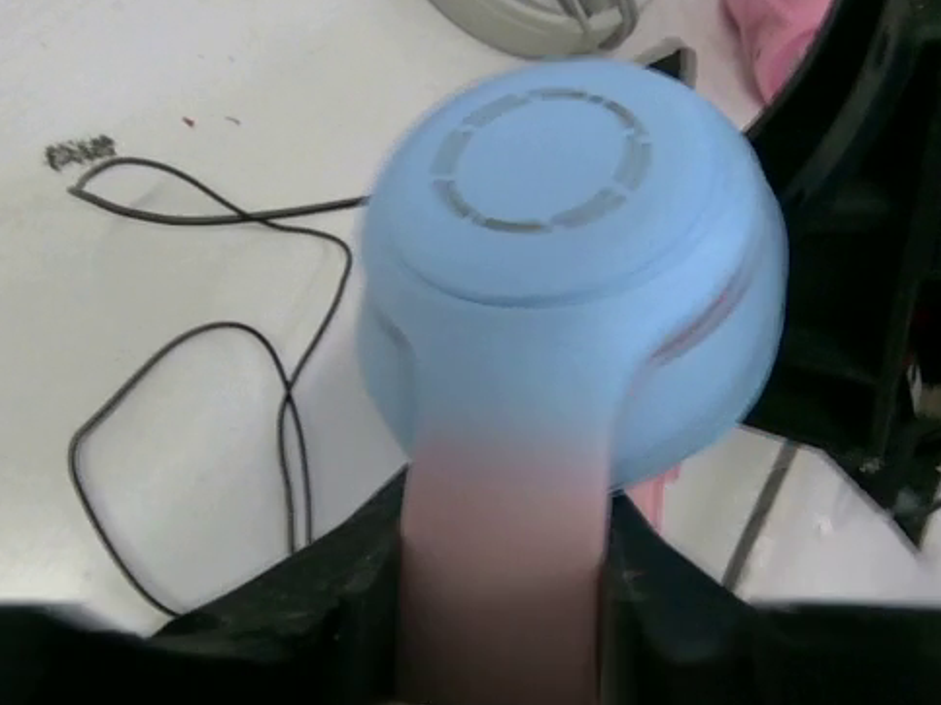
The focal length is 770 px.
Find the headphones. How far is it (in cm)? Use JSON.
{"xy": [576, 235], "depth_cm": 11.9}
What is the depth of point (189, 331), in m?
0.34
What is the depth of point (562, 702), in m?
0.10
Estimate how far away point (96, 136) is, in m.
0.34
